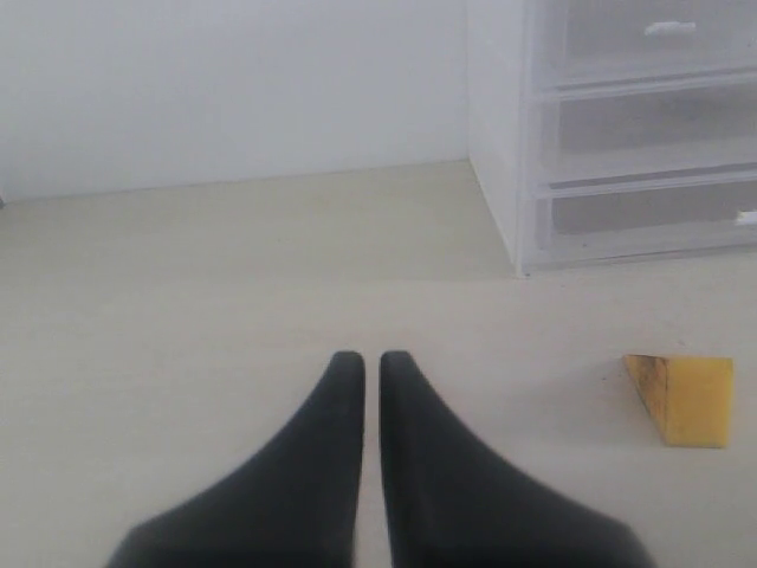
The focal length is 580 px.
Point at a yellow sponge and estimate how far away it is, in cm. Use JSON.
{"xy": [687, 391], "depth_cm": 31.1}
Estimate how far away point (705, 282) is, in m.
0.445
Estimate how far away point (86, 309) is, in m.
0.497
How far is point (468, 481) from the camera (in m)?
0.066
